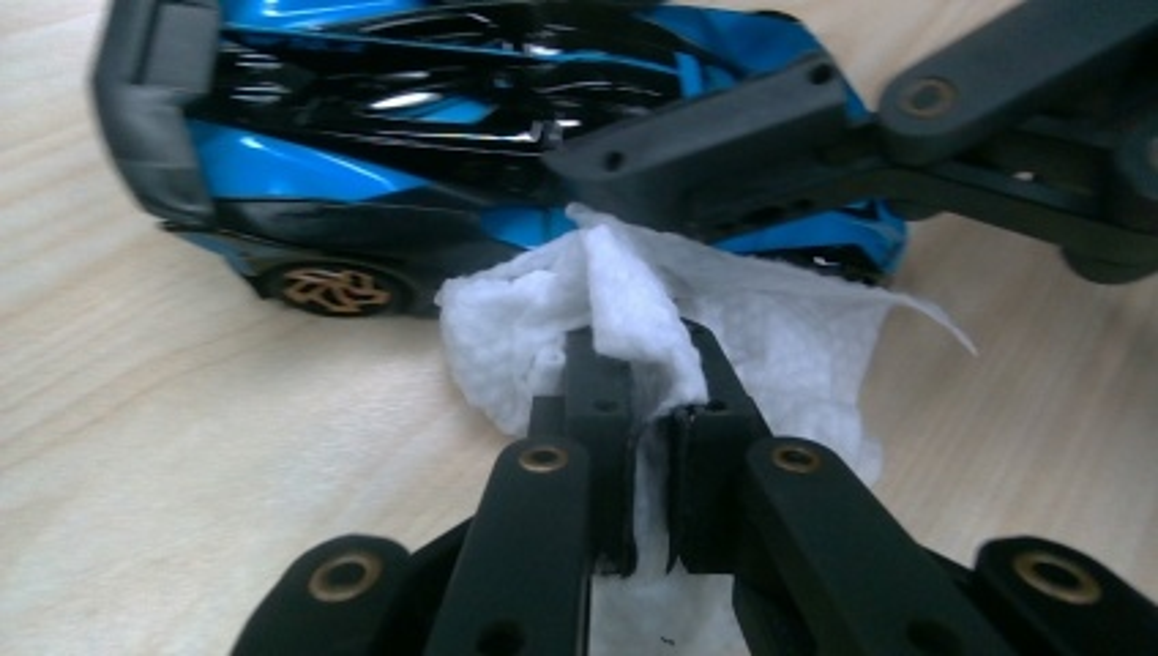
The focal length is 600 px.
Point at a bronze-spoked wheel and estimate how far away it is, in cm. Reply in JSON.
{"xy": [323, 288], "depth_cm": 9.9}
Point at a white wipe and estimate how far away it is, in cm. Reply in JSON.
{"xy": [615, 280], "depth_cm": 7.3}
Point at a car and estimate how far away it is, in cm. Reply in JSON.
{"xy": [331, 129], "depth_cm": 9.4}
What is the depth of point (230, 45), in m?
0.09
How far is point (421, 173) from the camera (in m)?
0.10
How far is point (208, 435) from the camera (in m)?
0.10
